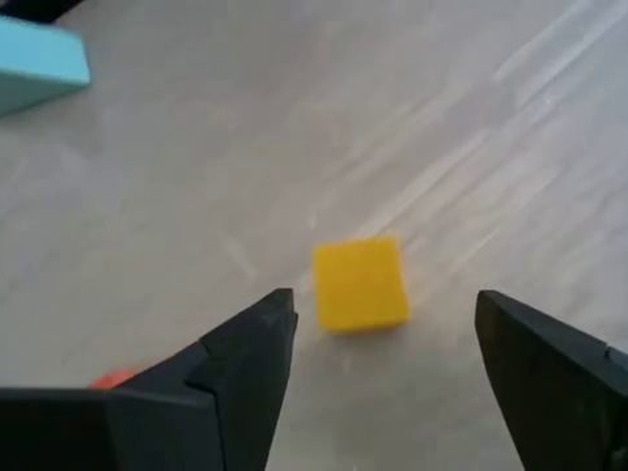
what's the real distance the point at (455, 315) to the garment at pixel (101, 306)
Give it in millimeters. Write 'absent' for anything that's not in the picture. absent
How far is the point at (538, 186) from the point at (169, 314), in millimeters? About 161 millimeters
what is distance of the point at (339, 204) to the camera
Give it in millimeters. About 179 millimeters
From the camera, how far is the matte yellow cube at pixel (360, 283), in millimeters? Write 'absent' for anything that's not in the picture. About 148 millimeters
